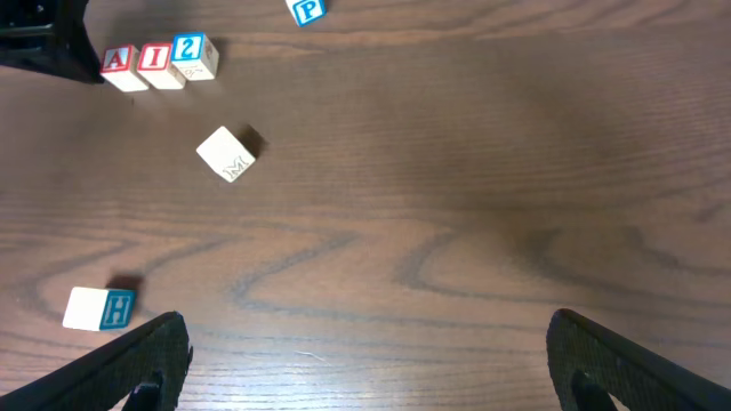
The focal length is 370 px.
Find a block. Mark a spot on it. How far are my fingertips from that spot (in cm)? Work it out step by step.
Where the fingertips would meet: at (361, 339), depth ≈ 9.5 cm
Block: at (99, 307), depth ≈ 28.1 cm
Forward = object depth − fingertip depth = 28.1 − 9.5 = 18.6 cm
Right of the fingertips ≈ -20.1 cm
Down from the fingertips ≈ 4.5 cm
Straight-line distance = √(forward² + right² + down²) = √(18.6² + (-20.1)² + 4.5²) = 27.8 cm
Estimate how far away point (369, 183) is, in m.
0.32
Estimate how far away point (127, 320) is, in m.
0.30
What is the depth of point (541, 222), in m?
0.29
